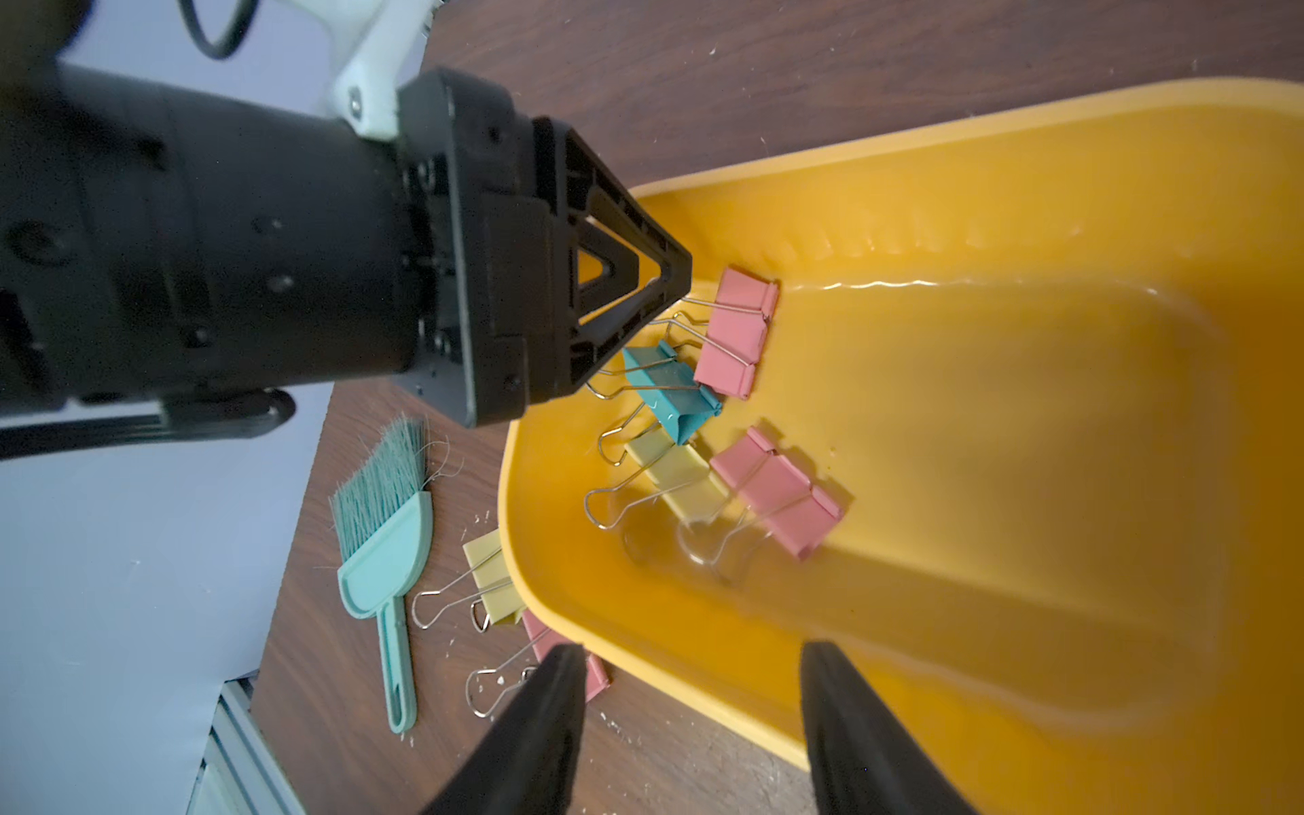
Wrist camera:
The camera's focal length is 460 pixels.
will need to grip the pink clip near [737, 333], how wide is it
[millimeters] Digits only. 27
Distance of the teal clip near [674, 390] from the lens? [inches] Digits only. 8.8
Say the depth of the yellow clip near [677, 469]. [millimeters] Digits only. 213
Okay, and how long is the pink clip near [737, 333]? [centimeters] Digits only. 5.3
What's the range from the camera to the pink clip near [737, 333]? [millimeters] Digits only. 214
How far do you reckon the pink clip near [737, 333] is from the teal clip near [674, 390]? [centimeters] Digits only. 3.9
